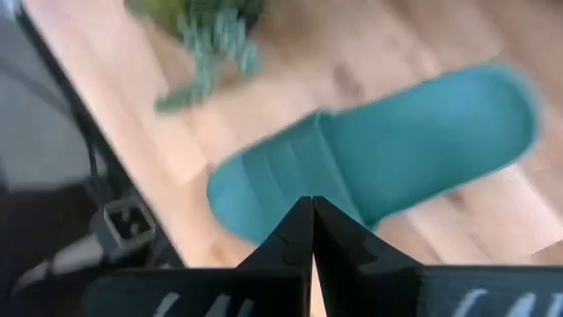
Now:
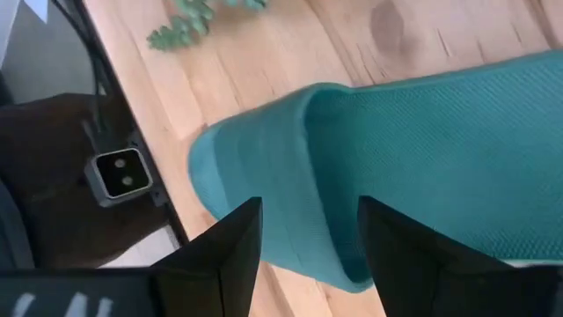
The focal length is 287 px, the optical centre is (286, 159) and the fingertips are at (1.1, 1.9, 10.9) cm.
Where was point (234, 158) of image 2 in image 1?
[267, 172]
